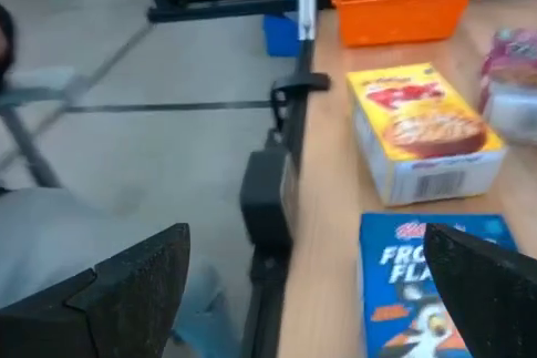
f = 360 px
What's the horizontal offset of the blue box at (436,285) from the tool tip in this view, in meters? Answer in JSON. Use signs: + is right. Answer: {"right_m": 0.036}
